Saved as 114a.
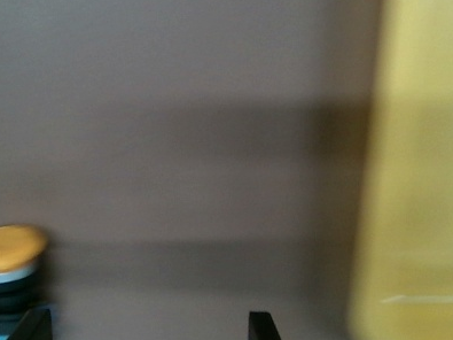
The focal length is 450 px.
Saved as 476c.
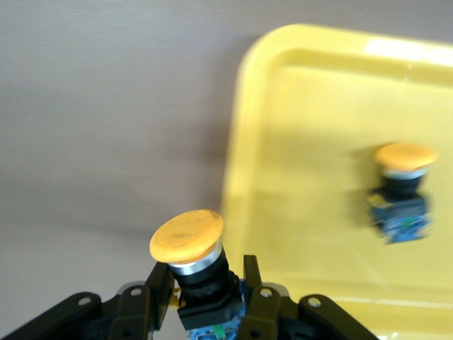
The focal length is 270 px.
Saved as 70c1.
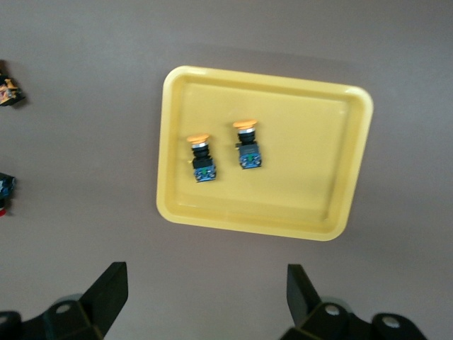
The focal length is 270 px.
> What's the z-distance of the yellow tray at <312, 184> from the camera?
48.9 cm or so.
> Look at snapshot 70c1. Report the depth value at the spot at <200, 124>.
Roughly 47.3 cm.
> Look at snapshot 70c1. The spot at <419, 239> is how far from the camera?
Somewhere near 50.3 cm.
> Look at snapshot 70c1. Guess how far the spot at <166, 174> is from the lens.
Close to 47.3 cm.
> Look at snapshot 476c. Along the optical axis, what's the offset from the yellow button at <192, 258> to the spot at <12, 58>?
6.7 cm more distance.
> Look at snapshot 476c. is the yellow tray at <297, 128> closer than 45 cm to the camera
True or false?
True
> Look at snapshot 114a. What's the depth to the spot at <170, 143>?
Maybe 23.6 cm.
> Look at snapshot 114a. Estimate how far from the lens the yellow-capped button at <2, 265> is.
21.7 cm from the camera.
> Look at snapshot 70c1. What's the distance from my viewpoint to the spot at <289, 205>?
The spot at <289, 205> sits about 50.1 cm away.
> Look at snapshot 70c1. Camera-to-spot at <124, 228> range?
52.6 cm from the camera.
